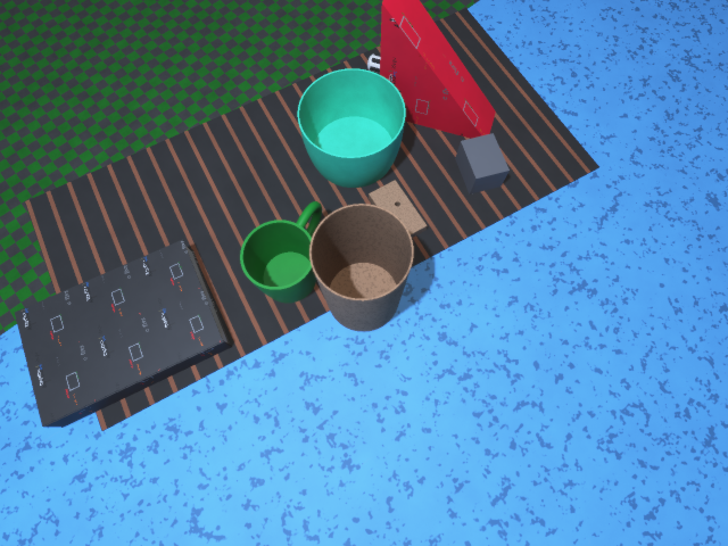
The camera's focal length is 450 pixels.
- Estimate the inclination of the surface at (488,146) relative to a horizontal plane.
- 0°
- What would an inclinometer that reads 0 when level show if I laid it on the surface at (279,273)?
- 0°
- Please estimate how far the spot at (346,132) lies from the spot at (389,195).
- 106 millimetres
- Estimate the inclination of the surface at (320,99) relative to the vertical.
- 3°
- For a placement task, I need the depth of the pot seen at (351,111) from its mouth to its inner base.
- 71 millimetres
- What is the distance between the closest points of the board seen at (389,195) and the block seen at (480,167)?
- 69 millimetres
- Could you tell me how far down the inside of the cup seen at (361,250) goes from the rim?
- 130 millimetres
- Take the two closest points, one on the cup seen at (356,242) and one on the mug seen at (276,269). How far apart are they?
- 8 millimetres
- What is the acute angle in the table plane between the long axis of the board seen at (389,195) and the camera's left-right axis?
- 60°
